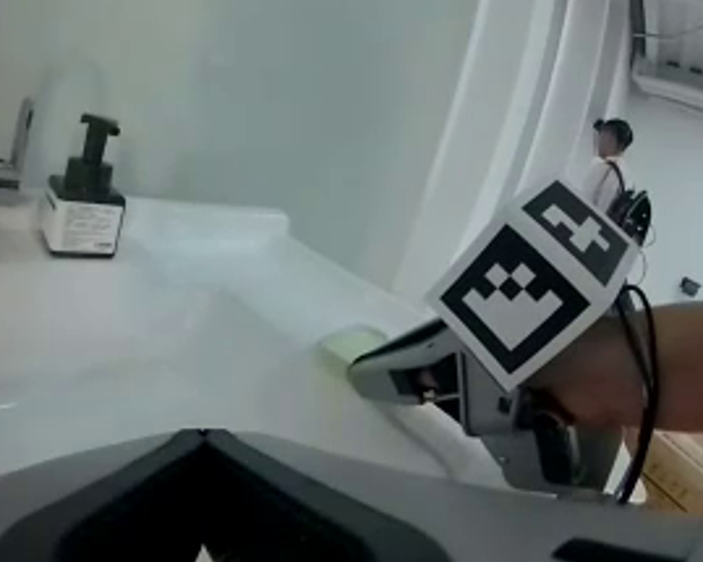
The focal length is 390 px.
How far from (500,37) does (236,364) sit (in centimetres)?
137.6

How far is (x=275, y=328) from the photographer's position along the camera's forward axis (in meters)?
0.411

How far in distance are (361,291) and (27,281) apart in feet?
1.373

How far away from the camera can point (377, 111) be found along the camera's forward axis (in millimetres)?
991

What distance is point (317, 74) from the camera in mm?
772

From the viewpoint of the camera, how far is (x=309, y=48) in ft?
2.377

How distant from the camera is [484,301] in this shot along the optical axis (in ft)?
0.678

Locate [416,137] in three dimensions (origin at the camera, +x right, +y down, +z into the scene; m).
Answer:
(0.214, -0.428, 1.206)

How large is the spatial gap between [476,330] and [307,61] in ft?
2.346

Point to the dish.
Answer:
(348, 343)

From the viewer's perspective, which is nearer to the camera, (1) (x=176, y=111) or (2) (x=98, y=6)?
(2) (x=98, y=6)

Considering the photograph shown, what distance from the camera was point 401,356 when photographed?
0.276 meters

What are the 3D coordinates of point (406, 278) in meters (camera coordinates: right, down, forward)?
(0.199, -0.009, 1.505)

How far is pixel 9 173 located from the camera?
0.836 feet

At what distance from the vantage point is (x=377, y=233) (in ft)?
4.091

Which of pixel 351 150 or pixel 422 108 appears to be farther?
pixel 422 108

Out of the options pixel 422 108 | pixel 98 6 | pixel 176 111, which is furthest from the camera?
pixel 422 108

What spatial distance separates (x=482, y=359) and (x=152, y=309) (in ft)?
1.108
